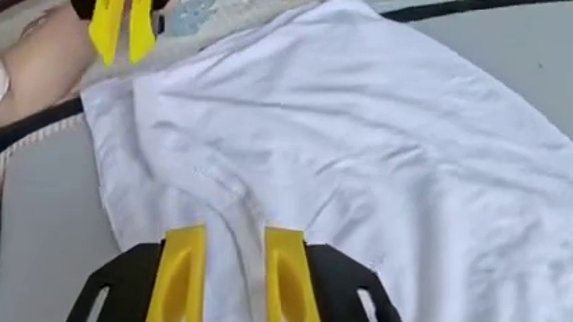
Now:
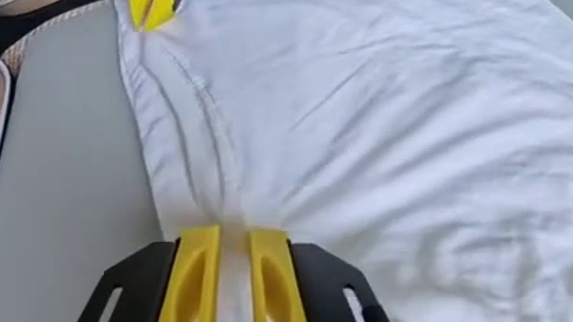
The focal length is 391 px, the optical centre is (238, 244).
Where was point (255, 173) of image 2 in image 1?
[245, 311]
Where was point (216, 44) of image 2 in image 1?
[194, 173]
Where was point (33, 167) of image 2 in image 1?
[31, 303]
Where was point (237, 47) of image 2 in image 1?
[214, 175]
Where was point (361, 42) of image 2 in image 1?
[330, 161]
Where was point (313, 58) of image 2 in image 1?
[287, 184]
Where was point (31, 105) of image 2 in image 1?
[19, 234]
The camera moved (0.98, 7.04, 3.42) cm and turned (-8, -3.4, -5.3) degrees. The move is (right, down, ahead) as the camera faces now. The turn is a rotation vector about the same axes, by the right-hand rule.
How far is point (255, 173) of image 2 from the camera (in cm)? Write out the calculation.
Match in image 1: (245, 311)
Lens distortion: small
With the camera's turn undone = (245, 311) rotated by (8, 3.4, 5.3) degrees = (264, 257)
Disparity in y = 257 - 173 = 84 px
Pixels from centre = 257 - 244 = 13 px
Depth = (focal length × move down - pixels from centre × move ahead) / disparity = (391 × 7.04 - 13 × 3.42) / 84 = (2752.64 - 44.46) / 84 = 2708.18 / 84 = 32.2 cm
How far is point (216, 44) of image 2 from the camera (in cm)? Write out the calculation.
Match in image 1: (194, 173)
Lens distortion: too large to triangulate
Depth by eye ≈ 39.3 cm
